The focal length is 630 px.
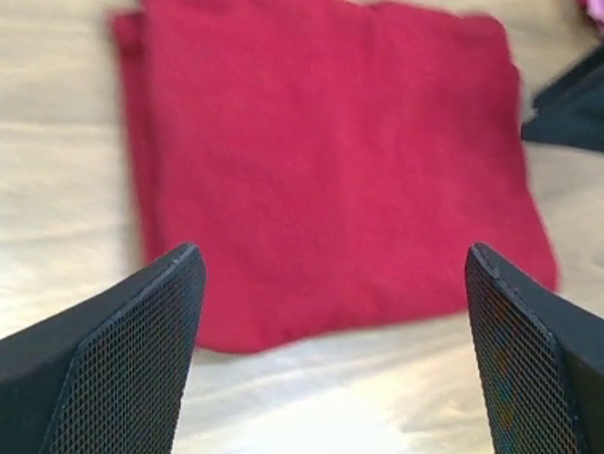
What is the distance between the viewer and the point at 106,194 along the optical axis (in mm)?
332

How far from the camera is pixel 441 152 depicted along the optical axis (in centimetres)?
41.7

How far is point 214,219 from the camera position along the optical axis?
1.106ft

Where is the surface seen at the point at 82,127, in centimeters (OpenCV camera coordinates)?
(-11.4, -5.2, 33.3)

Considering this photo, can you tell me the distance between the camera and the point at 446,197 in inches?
16.08

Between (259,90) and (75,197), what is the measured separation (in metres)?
0.118

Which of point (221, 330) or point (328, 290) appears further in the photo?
point (328, 290)

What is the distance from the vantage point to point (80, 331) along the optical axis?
0.319 ft

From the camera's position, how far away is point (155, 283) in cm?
12.1

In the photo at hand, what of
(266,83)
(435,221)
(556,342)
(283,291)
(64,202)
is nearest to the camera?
(556,342)

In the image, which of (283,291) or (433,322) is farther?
(433,322)

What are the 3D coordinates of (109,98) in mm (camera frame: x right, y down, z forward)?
(-103, -70, 342)

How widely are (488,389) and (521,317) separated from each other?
0.114 ft

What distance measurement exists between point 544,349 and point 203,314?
0.812 ft

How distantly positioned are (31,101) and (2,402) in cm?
28.5

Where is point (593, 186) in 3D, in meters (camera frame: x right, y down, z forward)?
(0.245, -0.034, 0.504)

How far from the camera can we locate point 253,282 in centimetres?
34.1

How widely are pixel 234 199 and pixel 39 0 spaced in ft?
0.483

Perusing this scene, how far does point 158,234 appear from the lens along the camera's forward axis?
1.051ft

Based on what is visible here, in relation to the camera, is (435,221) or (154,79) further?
(435,221)

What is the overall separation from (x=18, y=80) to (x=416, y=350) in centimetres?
27.2

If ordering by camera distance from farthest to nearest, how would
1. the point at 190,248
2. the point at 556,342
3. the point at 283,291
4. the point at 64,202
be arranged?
the point at 283,291, the point at 64,202, the point at 190,248, the point at 556,342

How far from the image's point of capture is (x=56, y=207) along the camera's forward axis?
32.0 centimetres
